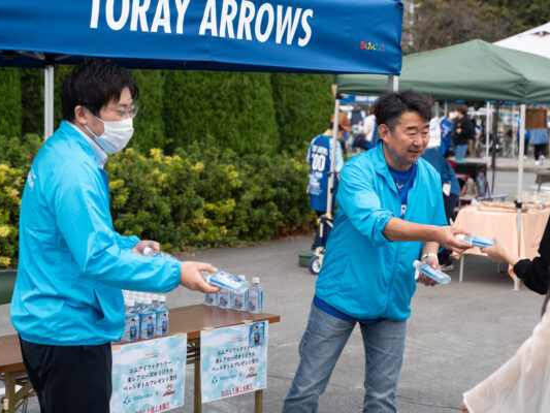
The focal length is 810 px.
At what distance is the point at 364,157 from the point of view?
12.2 ft

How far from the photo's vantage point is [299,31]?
4.16 m

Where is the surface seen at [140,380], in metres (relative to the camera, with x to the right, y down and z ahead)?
(-0.63, 0.82, 3.78)

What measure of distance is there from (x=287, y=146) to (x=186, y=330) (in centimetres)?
1052

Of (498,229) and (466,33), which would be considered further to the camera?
(466,33)

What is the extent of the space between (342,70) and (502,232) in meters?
5.50

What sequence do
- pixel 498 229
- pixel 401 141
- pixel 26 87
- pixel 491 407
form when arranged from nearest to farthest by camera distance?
pixel 491 407
pixel 401 141
pixel 498 229
pixel 26 87

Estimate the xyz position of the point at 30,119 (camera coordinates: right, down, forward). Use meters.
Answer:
(-3.44, -1.23, 11.37)

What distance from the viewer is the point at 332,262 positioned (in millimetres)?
3754

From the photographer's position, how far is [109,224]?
106 inches

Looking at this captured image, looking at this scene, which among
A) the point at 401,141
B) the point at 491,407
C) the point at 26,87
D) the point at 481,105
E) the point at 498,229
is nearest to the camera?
the point at 491,407

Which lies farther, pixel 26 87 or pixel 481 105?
pixel 481 105

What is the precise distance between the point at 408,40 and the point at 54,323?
3387 cm

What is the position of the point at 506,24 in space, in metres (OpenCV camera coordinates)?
(9.80, -7.72, 34.08)

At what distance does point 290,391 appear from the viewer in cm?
384

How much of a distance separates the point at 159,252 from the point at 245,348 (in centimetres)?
125

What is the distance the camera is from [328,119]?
1523 cm

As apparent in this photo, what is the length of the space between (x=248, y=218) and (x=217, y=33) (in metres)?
7.78

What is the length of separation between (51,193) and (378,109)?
1712 millimetres

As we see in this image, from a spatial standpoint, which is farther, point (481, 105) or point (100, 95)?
point (481, 105)

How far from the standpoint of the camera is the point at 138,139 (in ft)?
39.9

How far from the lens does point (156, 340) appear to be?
385 centimetres

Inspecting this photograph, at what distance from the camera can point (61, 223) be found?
2.59 m
